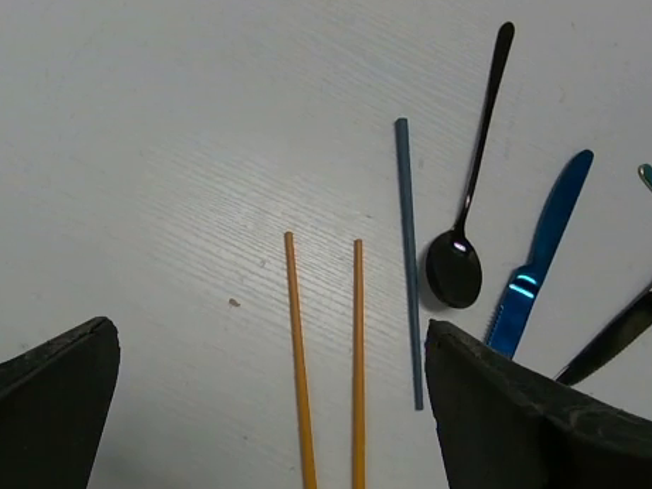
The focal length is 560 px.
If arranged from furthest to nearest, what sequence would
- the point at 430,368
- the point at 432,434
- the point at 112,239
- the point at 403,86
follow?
1. the point at 403,86
2. the point at 432,434
3. the point at 112,239
4. the point at 430,368

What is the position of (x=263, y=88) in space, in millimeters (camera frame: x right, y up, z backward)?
(-40, 99, -356)

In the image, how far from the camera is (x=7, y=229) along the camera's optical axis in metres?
0.31

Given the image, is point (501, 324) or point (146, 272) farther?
point (501, 324)

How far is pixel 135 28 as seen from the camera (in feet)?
1.12

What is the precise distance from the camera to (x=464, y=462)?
115 mm

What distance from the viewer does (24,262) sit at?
1.002 ft

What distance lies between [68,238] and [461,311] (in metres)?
0.25

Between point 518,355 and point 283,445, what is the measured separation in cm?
16.4

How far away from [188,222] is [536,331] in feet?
0.78

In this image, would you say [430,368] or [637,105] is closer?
[430,368]

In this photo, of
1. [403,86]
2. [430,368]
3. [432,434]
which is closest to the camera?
[430,368]

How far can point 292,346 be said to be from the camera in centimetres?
33.4

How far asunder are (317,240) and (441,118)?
12.2 centimetres

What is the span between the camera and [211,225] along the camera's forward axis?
334 millimetres

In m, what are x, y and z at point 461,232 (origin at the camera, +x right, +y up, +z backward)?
(0.088, 0.007, -0.367)

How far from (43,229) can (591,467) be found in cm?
31.4

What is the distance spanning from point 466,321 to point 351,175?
119mm

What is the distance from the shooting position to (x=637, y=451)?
0.06 metres

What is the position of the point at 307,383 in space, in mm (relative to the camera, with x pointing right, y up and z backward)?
(-11, -84, -332)

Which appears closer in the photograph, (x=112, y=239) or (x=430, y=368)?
(x=430, y=368)

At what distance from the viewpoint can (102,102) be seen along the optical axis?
0.33 metres

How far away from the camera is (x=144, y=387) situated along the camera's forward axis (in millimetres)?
310
